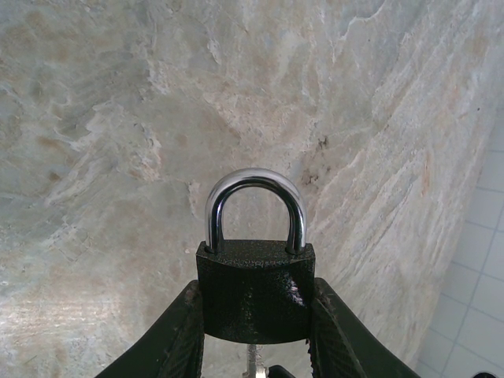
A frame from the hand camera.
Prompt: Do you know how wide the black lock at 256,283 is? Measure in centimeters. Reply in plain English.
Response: Looks like 3.4 centimeters.

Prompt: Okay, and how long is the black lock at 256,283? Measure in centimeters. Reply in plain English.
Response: It comes to about 5.1 centimeters.

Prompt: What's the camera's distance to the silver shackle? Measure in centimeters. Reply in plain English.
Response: It's 8.9 centimeters away.

